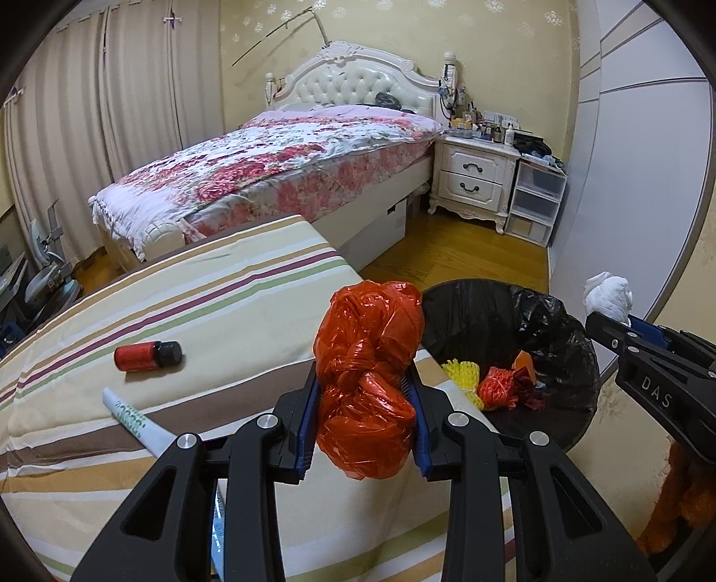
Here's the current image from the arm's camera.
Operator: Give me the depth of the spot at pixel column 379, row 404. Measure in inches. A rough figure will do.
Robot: Approx. 3 in.
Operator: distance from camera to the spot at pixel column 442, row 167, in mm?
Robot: Approx. 1542 mm.
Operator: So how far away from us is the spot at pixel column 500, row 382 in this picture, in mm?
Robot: Approx. 319 mm.
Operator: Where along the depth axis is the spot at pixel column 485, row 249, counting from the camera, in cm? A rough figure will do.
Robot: Approx. 147 cm.
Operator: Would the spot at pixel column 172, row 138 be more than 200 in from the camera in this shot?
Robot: No.
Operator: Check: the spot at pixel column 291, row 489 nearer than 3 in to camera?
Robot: No.
